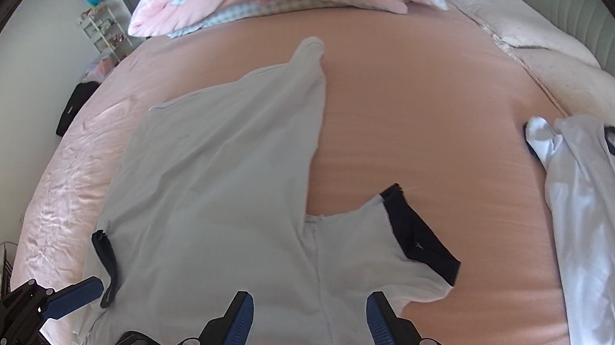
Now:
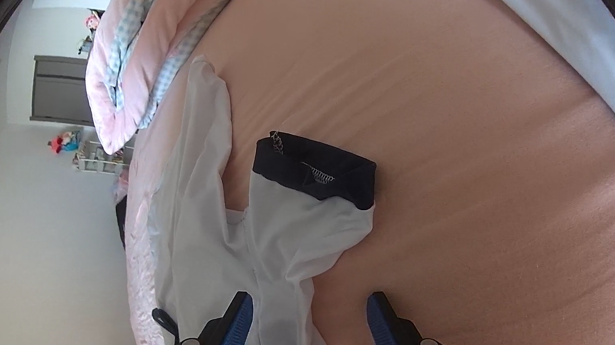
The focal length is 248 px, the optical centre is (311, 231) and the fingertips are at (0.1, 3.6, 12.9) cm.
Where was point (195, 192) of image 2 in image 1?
[276, 162]
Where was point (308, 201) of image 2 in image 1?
[400, 254]
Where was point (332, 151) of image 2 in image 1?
[430, 234]
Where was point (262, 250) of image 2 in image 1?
[346, 266]
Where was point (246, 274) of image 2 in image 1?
[303, 277]
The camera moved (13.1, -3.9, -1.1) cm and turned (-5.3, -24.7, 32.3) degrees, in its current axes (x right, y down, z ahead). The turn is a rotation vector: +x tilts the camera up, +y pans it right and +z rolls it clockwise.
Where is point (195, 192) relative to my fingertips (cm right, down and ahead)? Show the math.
Match in image 1: (276, 162)
Lens distortion: small
Corrected for the turn = (276, 162) rotated by (5.3, 24.7, -32.3) degrees = (340, 138)
Disparity in x = 340 - 195 = 145 px
Pixels from centre = 340 - 311 = 29 px
Depth = (focal length * move right - pixels from centre * move ahead) / disparity = (248 * 13.1 - 29 * (-1.1)) / 145 = (3248.8 - (-31.9)) / 145 = 3280.7 / 145 = 22.6 cm
Right of the camera ~ -11.6 cm
Down from the camera ~ -3.9 cm
Offset = (right, down, depth) - fingertips = (-11.6, -3.9, 22.6) - (0.1, 3.6, 12.9) = (-11.7, -7.5, 9.7) cm
Between the fingers? no
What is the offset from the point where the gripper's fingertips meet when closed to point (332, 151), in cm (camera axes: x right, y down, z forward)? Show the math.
Match in image 1: (430, 234)
Lens distortion: too large to triangulate
Depth by eye ~ 12.9 cm
Right of the camera = (x - centre x) * depth / focal length = (332 - 311) * 12.9 / 248 = 1.1 cm
Down from the camera = (y - centre y) * depth / focal length = (151 - 231) * 12.9 / 248 = -4.2 cm
Offset = (right, down, depth) - fingertips = (1.1, -4.2, 12.9) - (0.1, 3.6, 12.9) = (1.0, -7.8, 0.0) cm
Between the fingers? no
